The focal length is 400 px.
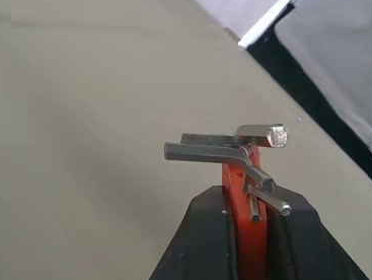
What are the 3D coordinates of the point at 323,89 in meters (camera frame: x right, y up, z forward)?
(0.242, 0.088, 0.698)

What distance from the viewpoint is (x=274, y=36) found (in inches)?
30.43

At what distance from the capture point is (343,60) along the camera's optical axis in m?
0.68

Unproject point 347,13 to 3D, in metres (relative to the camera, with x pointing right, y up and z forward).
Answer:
(0.275, 0.214, 0.676)

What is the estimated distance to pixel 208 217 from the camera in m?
0.07

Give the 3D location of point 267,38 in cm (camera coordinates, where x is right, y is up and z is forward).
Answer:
(15.9, 19.4, 78.0)

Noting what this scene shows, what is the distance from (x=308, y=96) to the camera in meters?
0.72

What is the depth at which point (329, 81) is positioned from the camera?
2.276 ft

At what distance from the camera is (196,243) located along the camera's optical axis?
0.07m

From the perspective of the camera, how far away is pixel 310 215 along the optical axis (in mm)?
73

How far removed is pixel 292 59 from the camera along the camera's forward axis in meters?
0.74

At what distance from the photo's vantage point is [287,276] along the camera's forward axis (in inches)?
2.50
